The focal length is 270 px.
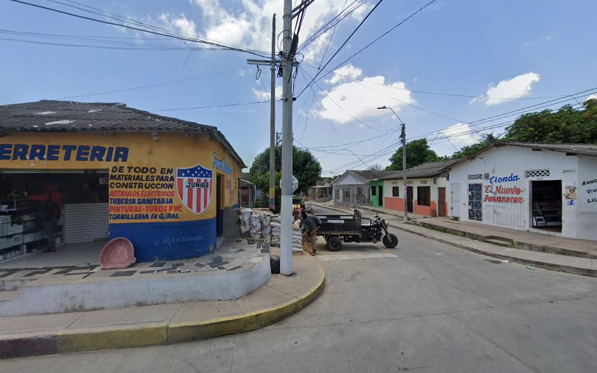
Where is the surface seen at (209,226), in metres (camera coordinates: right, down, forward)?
(-2.08, 0.93, 6.26)

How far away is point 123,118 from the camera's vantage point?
6297mm

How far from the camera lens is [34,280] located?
461 cm

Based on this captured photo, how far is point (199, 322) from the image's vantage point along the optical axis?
3.86 m

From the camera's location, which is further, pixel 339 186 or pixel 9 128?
pixel 339 186

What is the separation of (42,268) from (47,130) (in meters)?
2.70

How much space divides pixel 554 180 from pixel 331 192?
114 ft

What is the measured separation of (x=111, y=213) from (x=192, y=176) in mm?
1726

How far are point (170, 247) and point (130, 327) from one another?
2.16m

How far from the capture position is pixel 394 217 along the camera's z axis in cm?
2012

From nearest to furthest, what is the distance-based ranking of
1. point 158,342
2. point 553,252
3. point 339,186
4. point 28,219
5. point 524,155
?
point 158,342 → point 28,219 → point 553,252 → point 524,155 → point 339,186

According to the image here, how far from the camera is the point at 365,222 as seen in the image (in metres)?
11.7

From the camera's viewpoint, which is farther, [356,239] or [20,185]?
[356,239]

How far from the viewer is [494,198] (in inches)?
536

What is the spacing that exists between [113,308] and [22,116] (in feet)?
17.0

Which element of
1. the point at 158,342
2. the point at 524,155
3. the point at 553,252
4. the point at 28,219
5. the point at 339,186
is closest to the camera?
the point at 158,342

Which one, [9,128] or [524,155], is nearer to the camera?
[9,128]

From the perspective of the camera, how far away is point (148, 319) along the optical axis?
3951 millimetres

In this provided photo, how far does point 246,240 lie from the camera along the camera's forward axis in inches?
332

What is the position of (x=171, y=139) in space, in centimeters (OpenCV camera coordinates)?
(-275, -102, 578)

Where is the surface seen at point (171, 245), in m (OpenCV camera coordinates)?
(-2.74, 1.28, 5.76)

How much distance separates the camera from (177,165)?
5.82 meters

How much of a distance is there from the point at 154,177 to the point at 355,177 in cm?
2872
